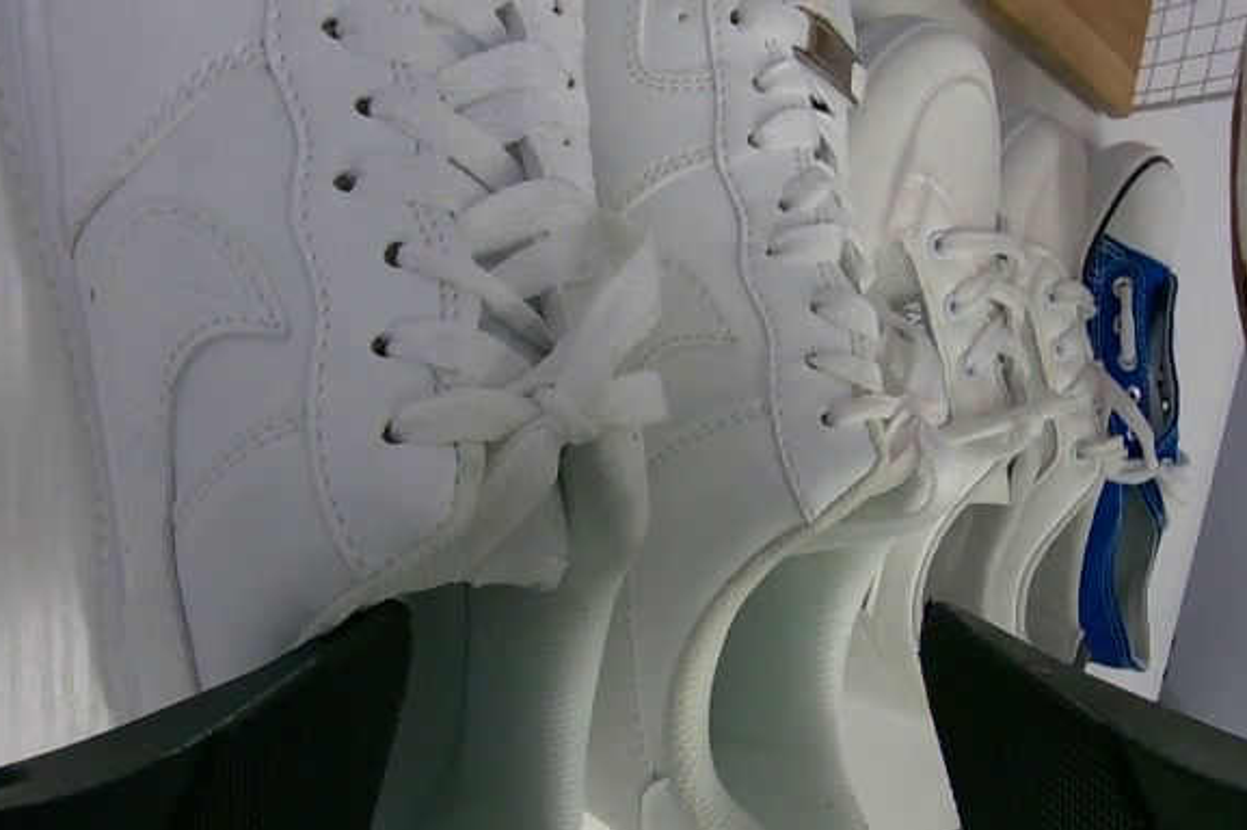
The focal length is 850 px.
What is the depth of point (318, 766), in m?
0.11
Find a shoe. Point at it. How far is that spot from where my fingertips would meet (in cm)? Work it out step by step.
Where the fingertips would meet: at (661, 628), depth ~ 14.9 cm
Shoe: at (349, 312), depth ~ 12.1 cm
Ahead = object depth - fingertip depth = 12.1 - 14.9 = -2.8 cm
Right of the fingertips ~ -4.4 cm
Down from the fingertips ~ -4.9 cm
Total distance = sqrt(ahead**2 + right**2 + down**2) = sqrt((-2.8)**2 + (-4.4)**2 + (-4.9)**2) = 7.2 cm
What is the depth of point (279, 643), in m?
0.12
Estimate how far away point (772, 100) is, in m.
0.18
